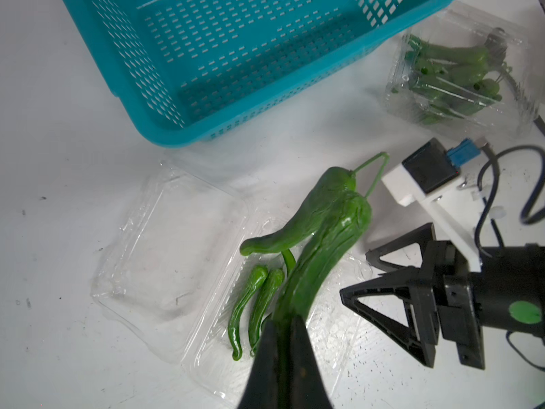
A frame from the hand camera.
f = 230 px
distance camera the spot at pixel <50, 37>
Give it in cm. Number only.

29.2

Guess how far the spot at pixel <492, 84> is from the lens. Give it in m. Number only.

0.289

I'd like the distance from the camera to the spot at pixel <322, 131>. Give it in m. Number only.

0.306

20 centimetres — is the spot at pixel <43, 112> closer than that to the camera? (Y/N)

N.

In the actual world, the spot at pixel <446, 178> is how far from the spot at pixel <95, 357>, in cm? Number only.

37.9

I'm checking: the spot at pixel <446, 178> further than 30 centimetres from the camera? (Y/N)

N.

